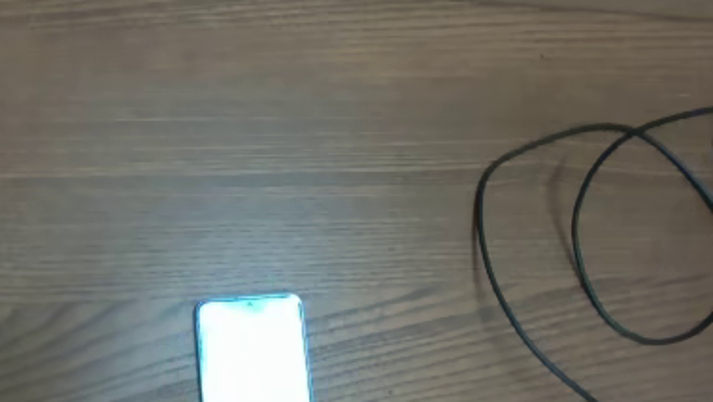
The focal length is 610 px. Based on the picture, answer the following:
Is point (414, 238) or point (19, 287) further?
point (414, 238)

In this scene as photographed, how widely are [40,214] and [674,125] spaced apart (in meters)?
0.56

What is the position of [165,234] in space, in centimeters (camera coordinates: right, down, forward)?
(-13.5, 2.4, 42.0)

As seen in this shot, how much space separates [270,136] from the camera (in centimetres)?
47.2

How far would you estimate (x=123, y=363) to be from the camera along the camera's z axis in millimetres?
383

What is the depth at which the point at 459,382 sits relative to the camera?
46.7cm

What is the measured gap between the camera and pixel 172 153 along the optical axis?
0.44m

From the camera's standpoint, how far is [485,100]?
1.822ft

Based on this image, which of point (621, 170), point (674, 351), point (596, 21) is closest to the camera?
point (674, 351)

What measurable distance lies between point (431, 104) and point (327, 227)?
0.15 m

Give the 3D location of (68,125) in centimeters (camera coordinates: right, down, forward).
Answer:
(-20.5, -5.5, 41.8)

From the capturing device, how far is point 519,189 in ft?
1.77

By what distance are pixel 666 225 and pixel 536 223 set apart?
135mm

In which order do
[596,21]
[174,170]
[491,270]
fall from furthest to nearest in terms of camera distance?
[596,21]
[491,270]
[174,170]

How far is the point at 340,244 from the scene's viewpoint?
46.6 cm

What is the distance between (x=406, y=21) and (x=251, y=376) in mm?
328

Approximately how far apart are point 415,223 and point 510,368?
13.3cm

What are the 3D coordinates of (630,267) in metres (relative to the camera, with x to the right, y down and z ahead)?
(0.232, 0.058, 0.557)

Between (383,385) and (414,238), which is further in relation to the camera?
(414,238)

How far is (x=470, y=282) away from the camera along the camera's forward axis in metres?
0.50

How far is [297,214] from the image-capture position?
46.0 centimetres

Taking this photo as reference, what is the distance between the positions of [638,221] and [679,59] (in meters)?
0.19
